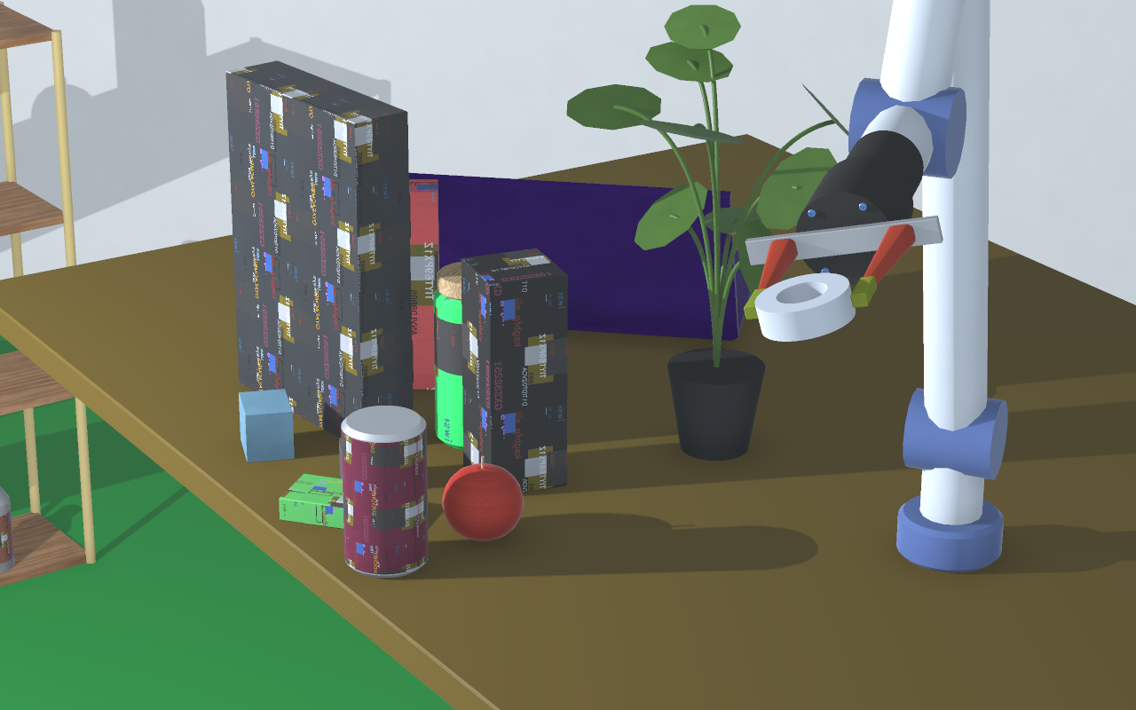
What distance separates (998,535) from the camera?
2244 millimetres

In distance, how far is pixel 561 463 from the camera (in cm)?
237.7

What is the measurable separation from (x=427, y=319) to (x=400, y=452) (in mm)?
383

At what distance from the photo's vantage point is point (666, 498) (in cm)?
236.5

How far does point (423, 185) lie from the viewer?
2.524 metres

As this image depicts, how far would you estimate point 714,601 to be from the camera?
7.188ft

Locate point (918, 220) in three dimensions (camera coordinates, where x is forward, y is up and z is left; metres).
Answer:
(1.793, 0.085, -0.221)

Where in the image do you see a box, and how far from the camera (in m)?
(319, 242), 2.426 m

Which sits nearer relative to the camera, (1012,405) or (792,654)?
(792,654)

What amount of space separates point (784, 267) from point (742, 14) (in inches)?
113.18

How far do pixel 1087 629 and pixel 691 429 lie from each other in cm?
42.5

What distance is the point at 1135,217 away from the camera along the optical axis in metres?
4.642

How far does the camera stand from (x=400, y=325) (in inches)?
95.92

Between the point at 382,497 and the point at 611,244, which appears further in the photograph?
the point at 611,244

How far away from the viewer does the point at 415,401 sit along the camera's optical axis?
255.4 centimetres

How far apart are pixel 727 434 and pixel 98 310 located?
691 millimetres

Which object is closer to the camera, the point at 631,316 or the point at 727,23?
the point at 727,23

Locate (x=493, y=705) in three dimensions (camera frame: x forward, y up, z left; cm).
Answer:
(203.9, -25.1, 5.4)
